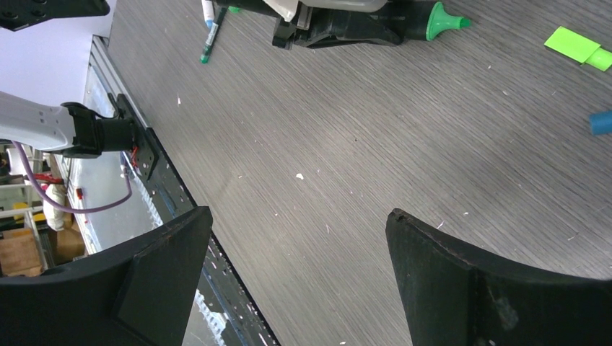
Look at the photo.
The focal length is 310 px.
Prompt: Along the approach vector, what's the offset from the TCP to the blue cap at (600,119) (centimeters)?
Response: 6 centimeters.

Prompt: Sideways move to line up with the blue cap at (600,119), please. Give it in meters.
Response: Roughly 0.18 meters right for the blue cap at (600,119).

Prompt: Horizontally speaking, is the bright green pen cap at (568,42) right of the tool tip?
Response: Yes.

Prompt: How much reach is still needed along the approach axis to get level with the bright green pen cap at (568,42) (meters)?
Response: 0.09 meters or so.

